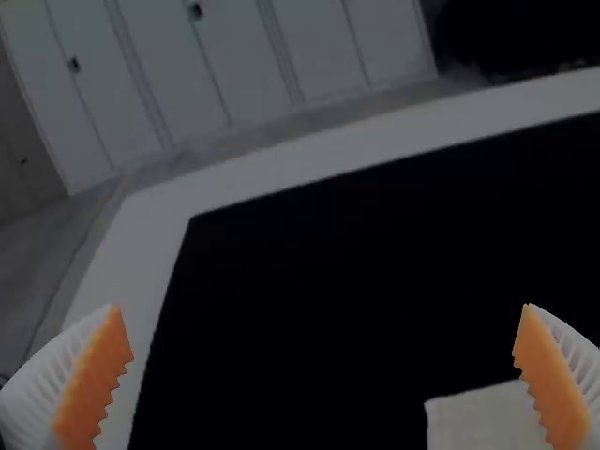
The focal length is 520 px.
[request] Can you tell how far the surface at column 127, row 187 is from the camera?
[reply] ~10.6 ft
[request] How far into the scene is the surface at column 76, row 304, counting from the camera?
[reply] ~2.4 ft
[request] How far away does the surface at column 181, row 216 sit from the point where this was shot?
[reply] ~2.8 ft
[request] Let me know the depth of the surface at column 21, row 292.
[reply] ~8.1 ft
[request] Find the real distance, not the image one, between the surface at column 127, row 187 and the surface at column 99, row 67.
[reply] ~2.9 ft
[request] Compute the depth of the surface at column 99, row 67 in camera coordinates.
[reply] ~9.9 ft
[request] Please tell me the depth of the surface at column 83, row 66 as seen from the camera.
[reply] ~9.9 ft
[request] What is the distance between the camera and the surface at column 34, row 116?
[reply] ~10.2 ft
